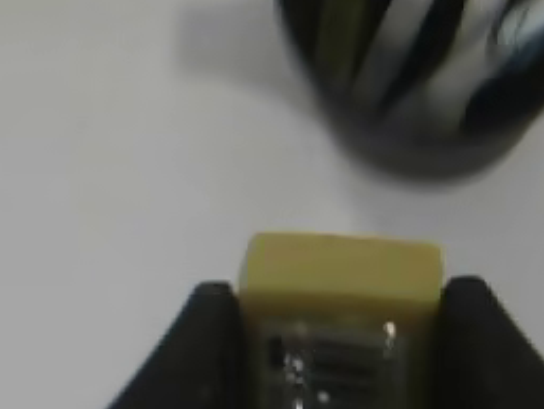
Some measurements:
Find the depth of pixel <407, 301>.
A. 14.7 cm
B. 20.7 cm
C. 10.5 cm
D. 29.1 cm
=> C.
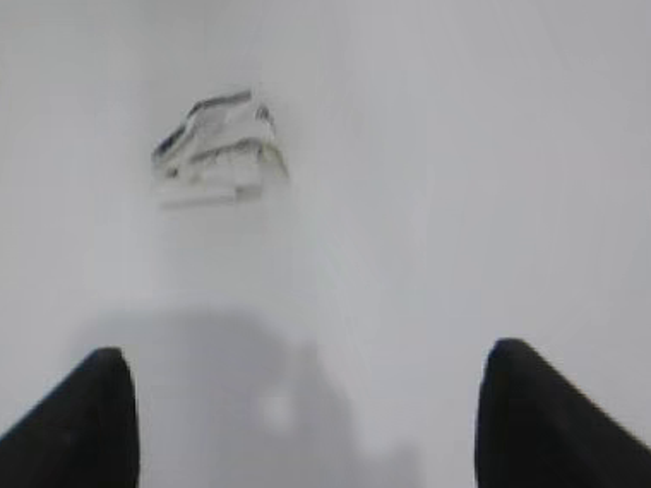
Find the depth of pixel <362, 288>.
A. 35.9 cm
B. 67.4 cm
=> A.
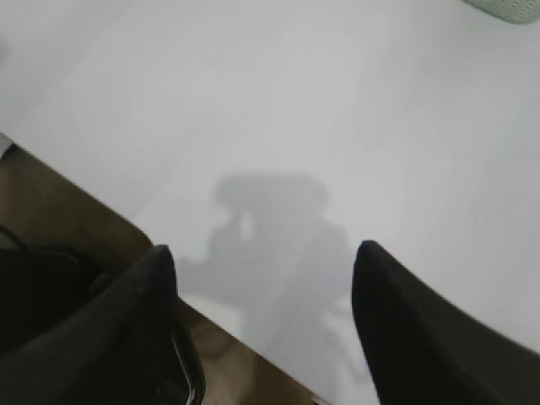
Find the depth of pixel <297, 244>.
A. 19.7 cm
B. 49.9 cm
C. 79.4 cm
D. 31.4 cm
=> D.
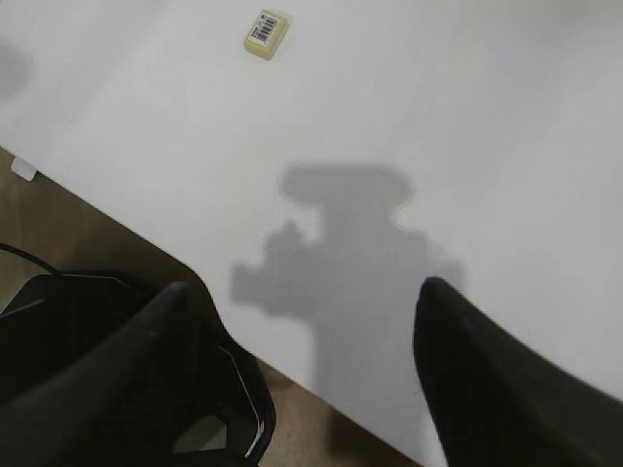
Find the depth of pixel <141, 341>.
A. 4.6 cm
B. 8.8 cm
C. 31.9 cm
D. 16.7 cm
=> B.
